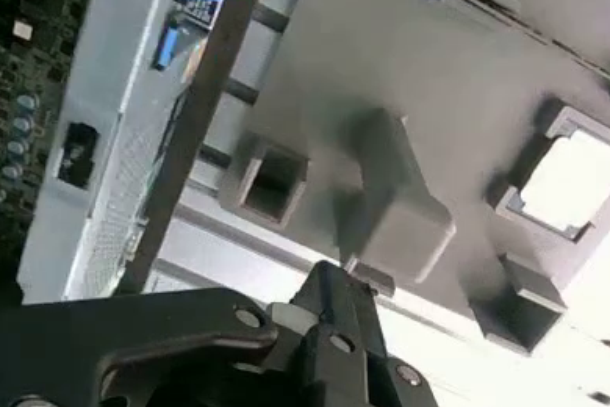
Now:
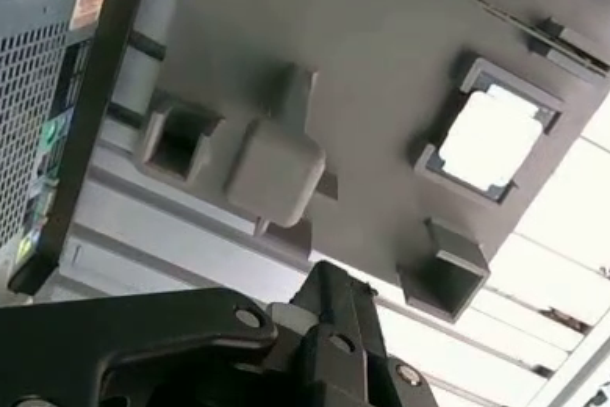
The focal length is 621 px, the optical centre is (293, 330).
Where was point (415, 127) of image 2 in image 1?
[496, 169]
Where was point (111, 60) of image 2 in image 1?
[207, 106]
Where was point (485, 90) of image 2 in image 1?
[569, 136]
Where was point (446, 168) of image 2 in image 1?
[526, 209]
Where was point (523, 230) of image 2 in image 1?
[593, 266]
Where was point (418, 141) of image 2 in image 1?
[500, 183]
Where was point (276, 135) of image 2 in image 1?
[412, 202]
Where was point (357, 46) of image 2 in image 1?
[445, 93]
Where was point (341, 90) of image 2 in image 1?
[427, 134]
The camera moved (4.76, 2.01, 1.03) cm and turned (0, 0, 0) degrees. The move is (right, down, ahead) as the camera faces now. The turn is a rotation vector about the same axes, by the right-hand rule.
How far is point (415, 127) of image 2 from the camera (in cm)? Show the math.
Same point in image 1: (496, 169)
Lens distortion: small
With the camera's turn undone = (496, 169) rotated by (0, 0, 0) degrees = (496, 169)
Disparity in x = 496 - 415 = 81 px
Pixels from centre = 496 - 293 = 203 px
Depth = (focal length * move right - pixels from centre * move ahead) / disparity = (621 * 4.76 - 203 * 1.03) / 81 = (2955.96 - 209.09) / 81 = 2746.87 / 81 = 33.9 cm
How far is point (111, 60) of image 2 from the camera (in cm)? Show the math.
Same point in image 1: (207, 106)
Lens distortion: small
With the camera's turn undone = (207, 106) rotated by (0, 0, 0) degrees = (207, 106)
Disparity in x = 207 - 111 = 96 px
Pixels from centre = 207 - 293 = -86 px
Depth = (focal length * move right - pixels from centre * move ahead) / disparity = (621 * 4.76 - (-86) * 1.03) / 96 = (2955.96 - (-88.58)) / 96 = 3044.54 / 96 = 31.7 cm
